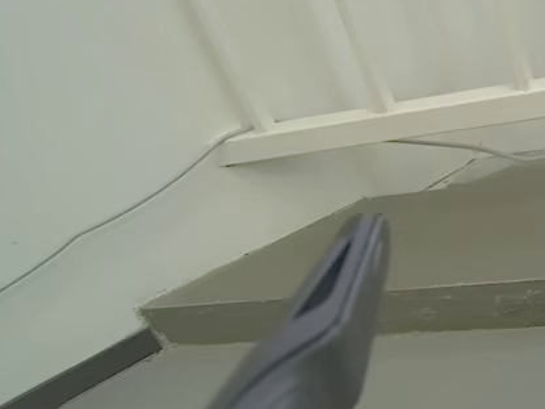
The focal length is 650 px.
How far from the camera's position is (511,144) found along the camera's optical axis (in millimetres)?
957

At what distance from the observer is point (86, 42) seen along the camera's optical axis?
0.918m

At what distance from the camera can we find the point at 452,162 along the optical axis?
1.045 metres

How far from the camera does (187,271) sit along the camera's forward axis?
1.061 m

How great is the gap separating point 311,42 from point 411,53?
0.498 ft

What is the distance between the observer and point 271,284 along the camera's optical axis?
0.966 metres

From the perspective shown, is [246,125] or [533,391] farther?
[246,125]

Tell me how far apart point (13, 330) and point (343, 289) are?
1.013m

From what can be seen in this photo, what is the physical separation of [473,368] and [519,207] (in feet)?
0.797

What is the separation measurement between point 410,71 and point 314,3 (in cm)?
17.5

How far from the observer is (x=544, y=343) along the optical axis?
712 mm

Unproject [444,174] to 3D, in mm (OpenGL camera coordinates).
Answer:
(278, 49, -1045)

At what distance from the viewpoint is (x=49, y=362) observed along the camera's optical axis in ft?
3.471

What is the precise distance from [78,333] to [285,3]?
55.5 cm

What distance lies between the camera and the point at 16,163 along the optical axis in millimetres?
951

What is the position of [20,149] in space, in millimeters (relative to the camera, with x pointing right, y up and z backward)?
(-302, 71, -947)

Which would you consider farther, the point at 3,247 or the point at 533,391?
the point at 3,247

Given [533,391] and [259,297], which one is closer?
[533,391]

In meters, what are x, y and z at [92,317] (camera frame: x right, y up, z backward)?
(-0.240, -0.160, -1.050)

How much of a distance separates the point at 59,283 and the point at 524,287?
0.641 meters

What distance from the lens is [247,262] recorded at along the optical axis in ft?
3.442
